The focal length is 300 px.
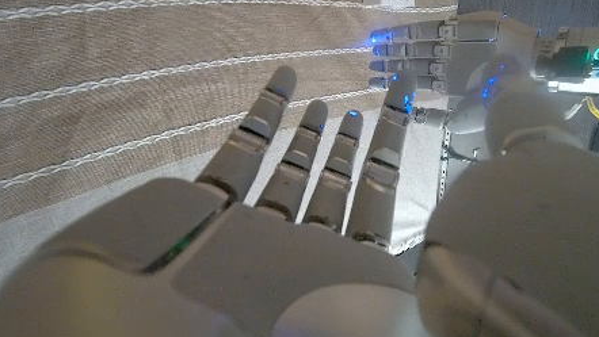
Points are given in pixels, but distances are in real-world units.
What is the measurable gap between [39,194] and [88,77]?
0.616ft

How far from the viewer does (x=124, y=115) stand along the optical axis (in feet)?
1.881

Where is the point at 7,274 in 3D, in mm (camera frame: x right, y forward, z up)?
(-454, 572, -152)

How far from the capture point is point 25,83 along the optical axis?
0.509 meters

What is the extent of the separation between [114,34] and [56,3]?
0.238 feet

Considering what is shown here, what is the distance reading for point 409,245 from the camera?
1112mm

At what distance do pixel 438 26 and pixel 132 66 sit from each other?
49.6 cm

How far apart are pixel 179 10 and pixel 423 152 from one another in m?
0.792

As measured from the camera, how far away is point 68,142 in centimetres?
55.1

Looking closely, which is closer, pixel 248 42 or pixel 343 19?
pixel 248 42

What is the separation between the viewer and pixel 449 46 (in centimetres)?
32.0

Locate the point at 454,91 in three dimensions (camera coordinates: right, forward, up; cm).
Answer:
(18.5, 33.1, 8.5)

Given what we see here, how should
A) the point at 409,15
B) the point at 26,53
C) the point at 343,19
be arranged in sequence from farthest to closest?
the point at 409,15 > the point at 343,19 > the point at 26,53

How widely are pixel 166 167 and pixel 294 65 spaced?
1.072 feet

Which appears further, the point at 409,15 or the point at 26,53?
the point at 409,15

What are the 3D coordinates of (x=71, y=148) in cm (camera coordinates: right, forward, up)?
(-36.1, 55.5, 3.3)

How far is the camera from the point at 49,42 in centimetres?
50.5

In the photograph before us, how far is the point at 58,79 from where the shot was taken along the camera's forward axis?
52.3cm

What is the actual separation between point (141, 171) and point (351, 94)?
49.2 centimetres

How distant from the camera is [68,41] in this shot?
513mm

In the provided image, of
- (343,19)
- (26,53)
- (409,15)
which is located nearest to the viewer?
(26,53)

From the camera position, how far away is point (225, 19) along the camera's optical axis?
1.968ft

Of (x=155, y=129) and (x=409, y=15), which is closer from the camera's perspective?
(x=155, y=129)
